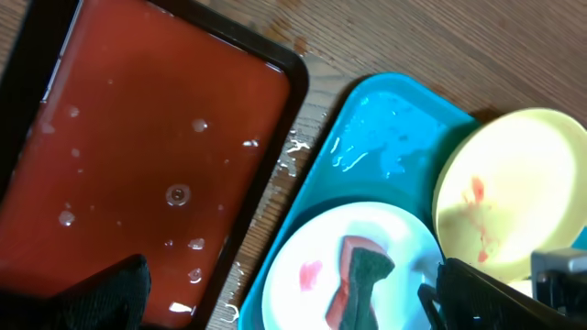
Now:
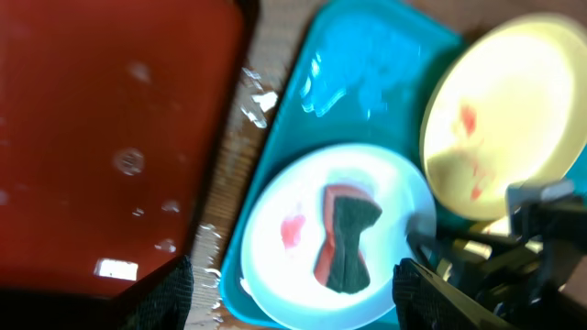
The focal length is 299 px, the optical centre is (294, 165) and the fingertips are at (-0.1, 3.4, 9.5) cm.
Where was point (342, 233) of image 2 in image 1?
[356, 283]
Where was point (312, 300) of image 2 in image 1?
out of view
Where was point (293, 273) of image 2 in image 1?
[305, 315]
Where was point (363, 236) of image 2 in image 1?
[376, 288]
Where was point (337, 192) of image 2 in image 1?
[355, 244]
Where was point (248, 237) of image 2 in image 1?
[270, 277]
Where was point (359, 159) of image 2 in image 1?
[376, 216]
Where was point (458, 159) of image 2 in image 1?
[466, 223]
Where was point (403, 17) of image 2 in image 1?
[424, 96]
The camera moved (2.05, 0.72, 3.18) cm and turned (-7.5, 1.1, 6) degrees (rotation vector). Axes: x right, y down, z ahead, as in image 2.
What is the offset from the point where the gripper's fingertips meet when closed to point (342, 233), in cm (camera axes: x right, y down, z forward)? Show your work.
Same point in image 1: (356, 283)
Lens distortion: small
Without the rotation = (356, 283) rotated by (7.5, -1.1, -6) degrees = (357, 233)
Parallax in x = 357 - 342 = 15 px
Pixels from centre = 357 - 294 = 63 px
Depth = (focal length × move right - pixels from centre × move ahead) / parallax = (299 × 2.05 - 63 × 3.18) / 15 = (612.95 - 200.34) / 15 = 412.61 / 15 = 27.5 cm
Right of the camera = (x - centre x) × depth / focal length = (342 - 294) × 27.5 / 299 = 4.4 cm
Down from the camera = (y - centre y) × depth / focal length = (233 - 165) × 27.5 / 299 = 6.3 cm
From the fingertips = (right, down, depth) - fingertips = (4.4, 6.3, 27.5) - (-0.1, 3.4, 9.5) = (4.5, 2.9, 18.0) cm
Would the fingertips close on that exact spot? no
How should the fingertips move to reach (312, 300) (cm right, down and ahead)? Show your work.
Same point in image 1: out of view, so can't triangulate
Depth by eye ≈ 29.9 cm
Right of the camera = (x - centre x) × depth / focal length = (312 - 294) × 29.9 / 299 = 1.8 cm
Down from the camera = (y - centre y) × depth / focal length = (300 - 165) × 29.9 / 299 = 13.5 cm
From the fingertips = (right, down, depth) - fingertips = (1.8, 13.5, 29.9) - (-0.1, 3.4, 9.5) = (1.9, 10.1, 20.4) cm
Would the fingertips close on that exact spot? no
